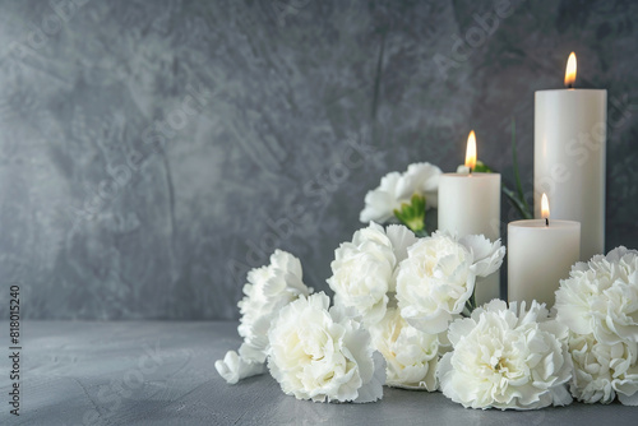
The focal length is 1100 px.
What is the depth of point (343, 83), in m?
1.198
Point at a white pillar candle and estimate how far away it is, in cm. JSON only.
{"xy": [572, 158], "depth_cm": 97.2}
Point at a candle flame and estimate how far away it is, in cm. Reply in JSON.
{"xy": [471, 151], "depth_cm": 101.3}
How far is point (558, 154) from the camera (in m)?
0.980
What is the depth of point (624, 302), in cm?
87.7
